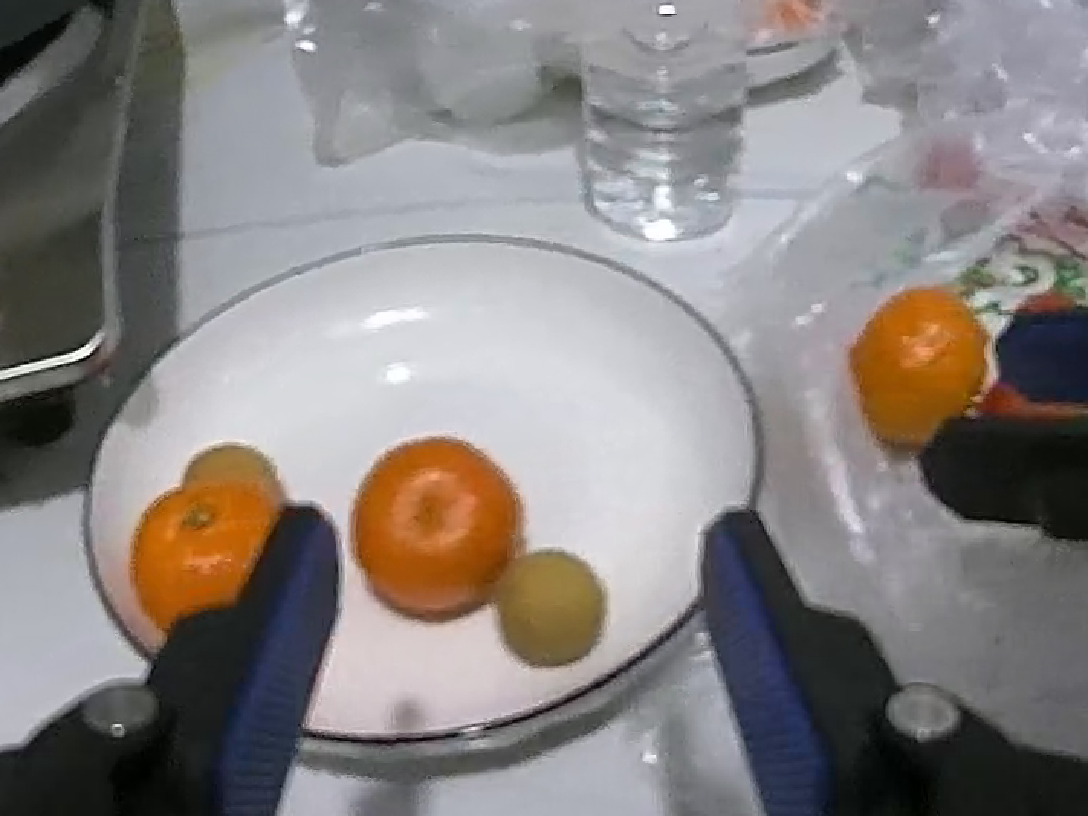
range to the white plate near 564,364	286 mm.
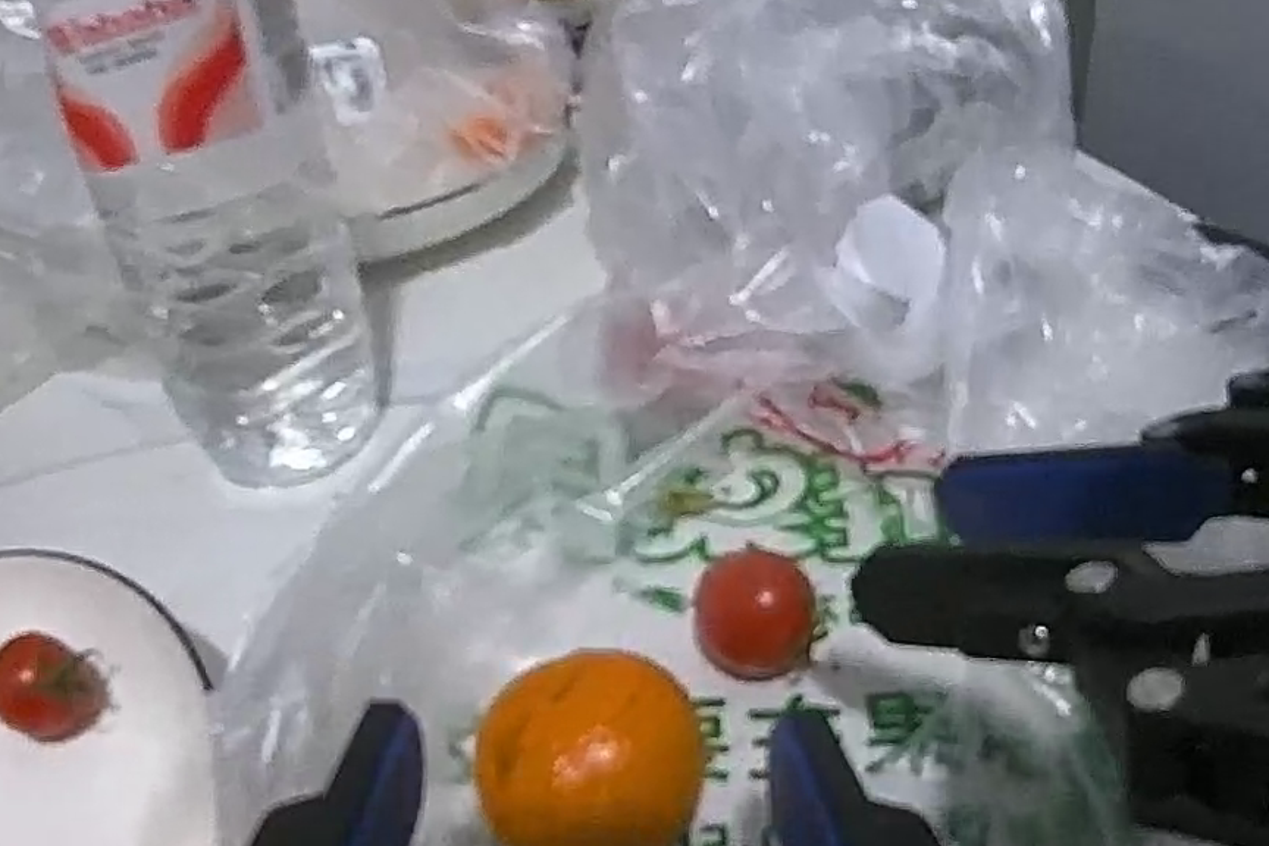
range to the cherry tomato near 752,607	191 mm.
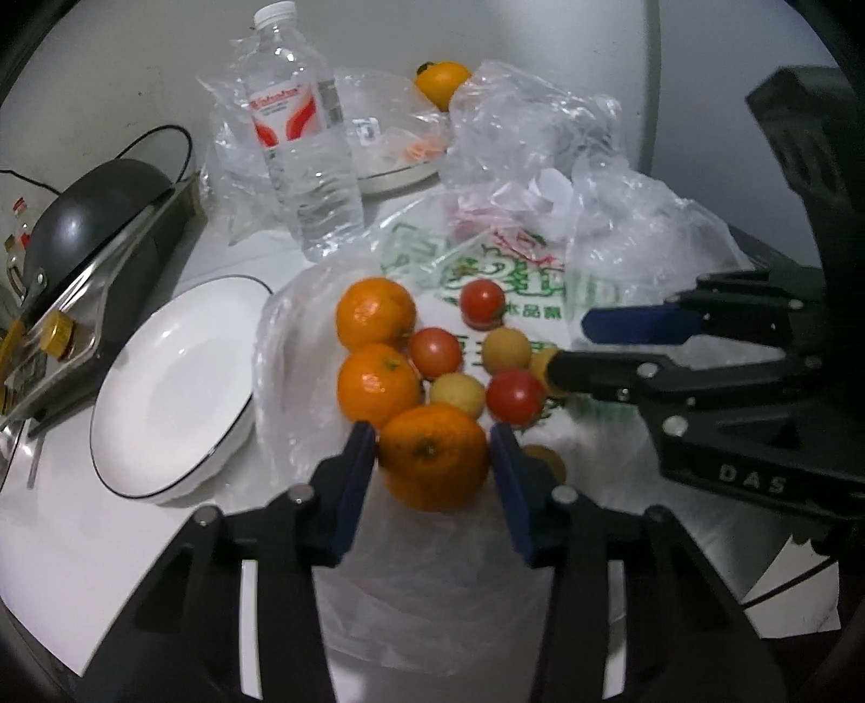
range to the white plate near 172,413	170 mm.
